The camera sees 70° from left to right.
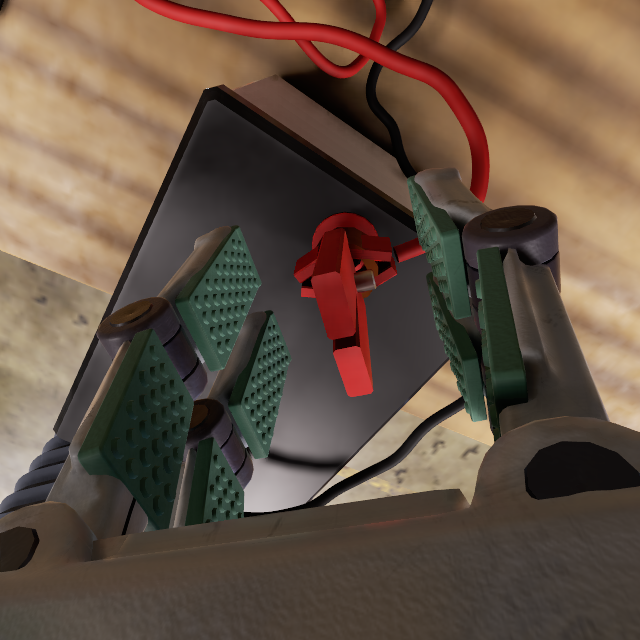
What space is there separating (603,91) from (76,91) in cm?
40.0

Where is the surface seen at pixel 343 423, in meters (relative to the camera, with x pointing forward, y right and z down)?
(0.279, 0.014, 0.063)

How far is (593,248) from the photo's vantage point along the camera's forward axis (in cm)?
40.1

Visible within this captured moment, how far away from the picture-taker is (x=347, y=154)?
257 mm

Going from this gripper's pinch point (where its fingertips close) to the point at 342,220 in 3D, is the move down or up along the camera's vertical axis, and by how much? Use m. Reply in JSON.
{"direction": "up", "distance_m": 0.042}

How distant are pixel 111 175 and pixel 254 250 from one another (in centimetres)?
23.8

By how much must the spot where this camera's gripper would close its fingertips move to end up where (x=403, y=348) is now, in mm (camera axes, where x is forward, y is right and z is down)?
(120, 39, 20)

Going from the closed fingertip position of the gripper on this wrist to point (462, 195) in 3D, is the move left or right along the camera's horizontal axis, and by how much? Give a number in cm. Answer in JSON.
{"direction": "right", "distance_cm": 2.5}

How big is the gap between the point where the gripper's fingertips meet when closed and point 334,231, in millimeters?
61

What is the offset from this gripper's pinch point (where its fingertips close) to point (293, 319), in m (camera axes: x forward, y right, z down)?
(0.114, -0.020, 0.004)

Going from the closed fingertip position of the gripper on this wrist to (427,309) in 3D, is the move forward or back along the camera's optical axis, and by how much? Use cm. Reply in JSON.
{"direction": "forward", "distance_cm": 10.7}

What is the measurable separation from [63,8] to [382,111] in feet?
0.794

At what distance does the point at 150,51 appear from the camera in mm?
342

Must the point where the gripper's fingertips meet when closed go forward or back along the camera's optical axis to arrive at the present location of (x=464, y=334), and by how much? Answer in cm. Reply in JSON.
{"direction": "back", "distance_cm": 2.0}

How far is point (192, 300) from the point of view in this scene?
0.099 m

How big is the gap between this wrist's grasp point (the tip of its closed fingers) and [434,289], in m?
0.027

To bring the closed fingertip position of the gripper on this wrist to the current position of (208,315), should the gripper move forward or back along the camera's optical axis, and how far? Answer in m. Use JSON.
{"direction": "back", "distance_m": 0.025}

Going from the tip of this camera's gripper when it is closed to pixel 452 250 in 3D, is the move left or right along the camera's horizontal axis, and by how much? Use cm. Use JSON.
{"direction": "right", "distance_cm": 2.0}

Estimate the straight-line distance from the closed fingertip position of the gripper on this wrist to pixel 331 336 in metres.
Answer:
0.020

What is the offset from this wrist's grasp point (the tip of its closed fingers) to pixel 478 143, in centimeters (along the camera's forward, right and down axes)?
(5.7, 5.8, -6.7)
